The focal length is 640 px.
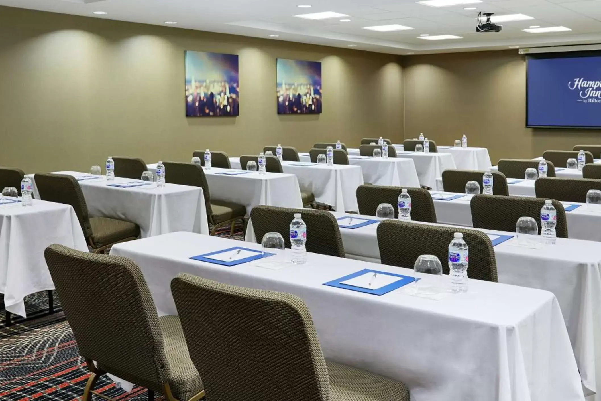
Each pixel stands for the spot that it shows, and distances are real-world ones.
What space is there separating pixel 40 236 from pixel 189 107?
6.78 m

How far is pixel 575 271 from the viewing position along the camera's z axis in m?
2.94

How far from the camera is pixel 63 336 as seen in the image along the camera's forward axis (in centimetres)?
447

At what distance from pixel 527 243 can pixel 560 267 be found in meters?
0.32

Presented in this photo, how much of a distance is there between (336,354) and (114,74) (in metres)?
8.54

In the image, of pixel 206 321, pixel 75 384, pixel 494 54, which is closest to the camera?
pixel 206 321

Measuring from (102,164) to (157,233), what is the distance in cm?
481

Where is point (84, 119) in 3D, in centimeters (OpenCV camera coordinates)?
(-325, -123, 973)

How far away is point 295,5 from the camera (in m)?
9.03

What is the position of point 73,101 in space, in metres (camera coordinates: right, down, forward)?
(-3.37, -1.47, 9.60)

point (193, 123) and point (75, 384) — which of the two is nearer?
point (75, 384)

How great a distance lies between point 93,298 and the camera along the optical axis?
248cm

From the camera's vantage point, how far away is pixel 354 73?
15.0 m

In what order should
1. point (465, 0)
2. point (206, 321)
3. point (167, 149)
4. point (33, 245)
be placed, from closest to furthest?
1. point (206, 321)
2. point (33, 245)
3. point (465, 0)
4. point (167, 149)

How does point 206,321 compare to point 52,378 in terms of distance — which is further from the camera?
point 52,378

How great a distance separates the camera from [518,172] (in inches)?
264

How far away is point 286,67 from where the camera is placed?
13.2 metres

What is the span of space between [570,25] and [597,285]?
10.1m

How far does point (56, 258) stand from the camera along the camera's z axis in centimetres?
251

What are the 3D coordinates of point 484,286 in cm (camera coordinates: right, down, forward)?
(72, 34, 250)

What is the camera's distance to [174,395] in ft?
8.02

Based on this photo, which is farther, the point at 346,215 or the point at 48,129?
the point at 48,129

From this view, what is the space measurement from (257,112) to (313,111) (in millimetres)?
1709
